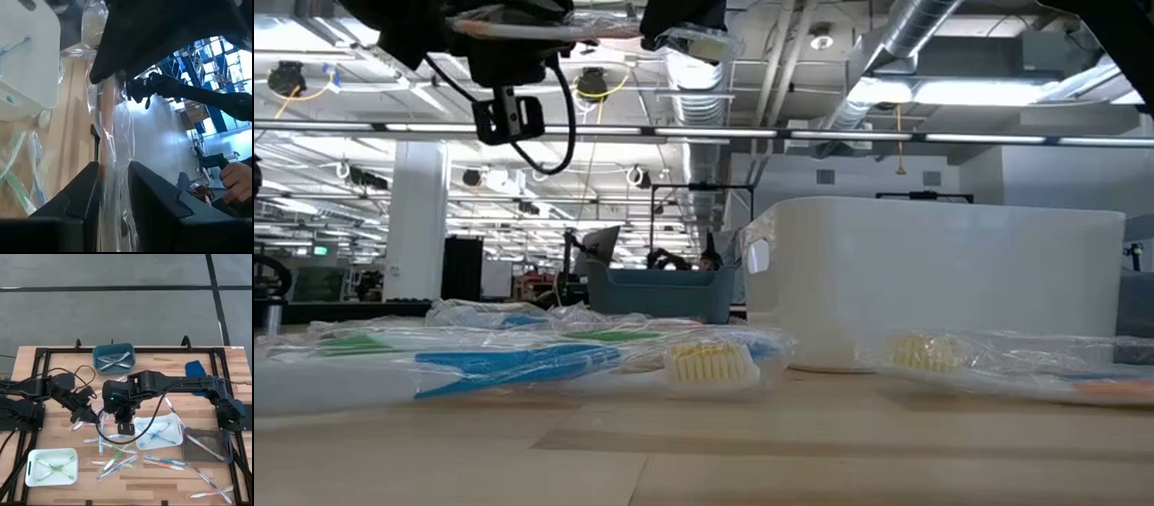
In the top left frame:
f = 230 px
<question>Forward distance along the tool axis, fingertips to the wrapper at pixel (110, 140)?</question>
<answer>0.011 m</answer>
